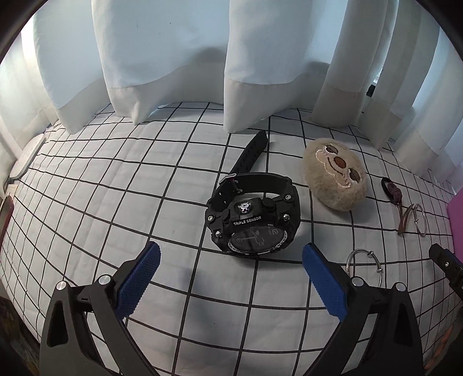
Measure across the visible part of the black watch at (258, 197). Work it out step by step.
Physical size ≈ 6.5 cm
Edges: (207, 227), (291, 179)
Size in pixels = sqrt((291 - 207)^2 + (227 - 179)^2) = 97 px
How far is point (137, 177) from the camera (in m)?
0.176
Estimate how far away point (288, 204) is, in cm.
10.2
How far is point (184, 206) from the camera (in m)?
0.159
